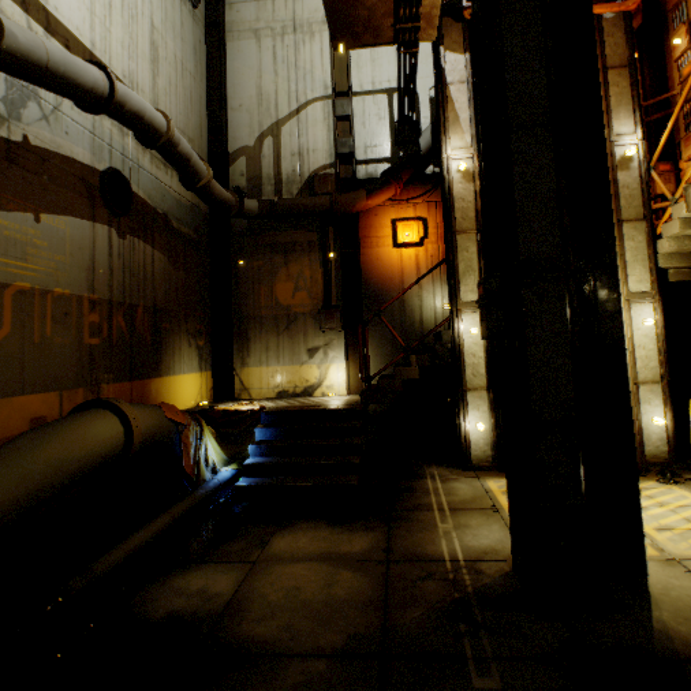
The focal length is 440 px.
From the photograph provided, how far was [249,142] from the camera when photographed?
11.4 m

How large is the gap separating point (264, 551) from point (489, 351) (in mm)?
5087

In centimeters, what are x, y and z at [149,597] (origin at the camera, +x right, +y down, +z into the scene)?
(-192, 246, 458)

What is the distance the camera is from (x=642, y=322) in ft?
25.7

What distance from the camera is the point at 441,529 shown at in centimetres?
575

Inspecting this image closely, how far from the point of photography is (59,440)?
15.6ft

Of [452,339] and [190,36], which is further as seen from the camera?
[190,36]

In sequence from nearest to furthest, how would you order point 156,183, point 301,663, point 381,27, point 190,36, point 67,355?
point 301,663
point 67,355
point 381,27
point 156,183
point 190,36

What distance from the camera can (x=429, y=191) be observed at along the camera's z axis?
10.8 metres

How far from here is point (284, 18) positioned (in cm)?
1129

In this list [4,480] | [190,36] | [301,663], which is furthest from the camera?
[190,36]

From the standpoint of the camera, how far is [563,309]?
13.7 ft

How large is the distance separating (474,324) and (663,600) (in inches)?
197

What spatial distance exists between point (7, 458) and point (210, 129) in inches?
391

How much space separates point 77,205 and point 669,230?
9.86 meters

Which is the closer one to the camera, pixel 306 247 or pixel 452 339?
pixel 452 339

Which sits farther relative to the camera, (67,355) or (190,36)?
(190,36)

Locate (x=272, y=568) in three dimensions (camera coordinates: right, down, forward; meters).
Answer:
(-0.79, 2.41, 5.00)

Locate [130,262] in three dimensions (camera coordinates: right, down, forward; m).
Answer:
(-3.89, -1.53, 7.94)

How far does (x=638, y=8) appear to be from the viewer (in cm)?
957

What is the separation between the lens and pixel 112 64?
7466 mm

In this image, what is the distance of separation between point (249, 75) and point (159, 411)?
376 inches

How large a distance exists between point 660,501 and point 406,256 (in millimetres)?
7107
